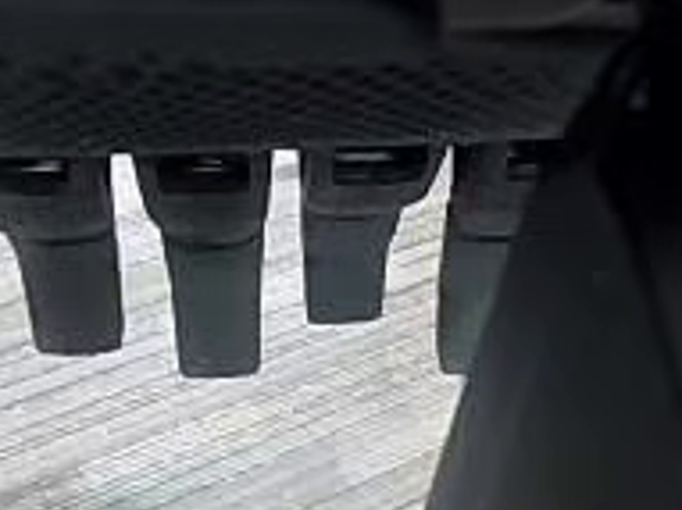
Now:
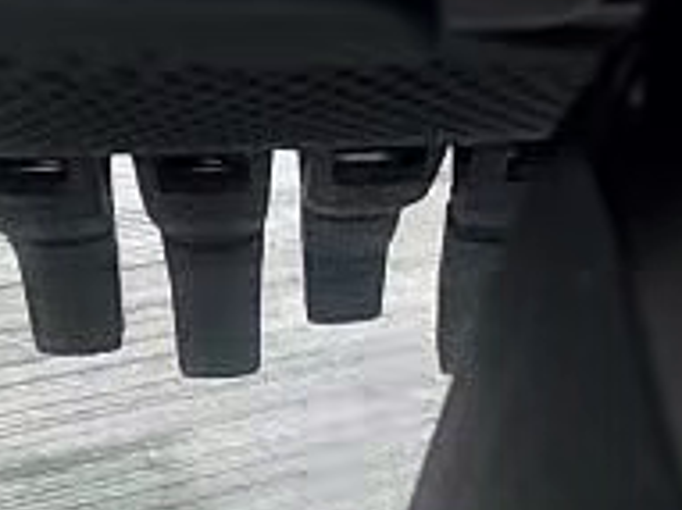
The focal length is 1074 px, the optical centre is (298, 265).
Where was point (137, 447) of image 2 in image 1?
[35, 489]
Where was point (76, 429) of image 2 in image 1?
out of view
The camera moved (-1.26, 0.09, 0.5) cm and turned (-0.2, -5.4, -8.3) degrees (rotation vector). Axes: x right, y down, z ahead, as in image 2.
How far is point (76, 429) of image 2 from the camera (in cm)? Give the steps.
In image 1: out of view, so can't triangulate
Estimated depth ≈ 53.0 cm
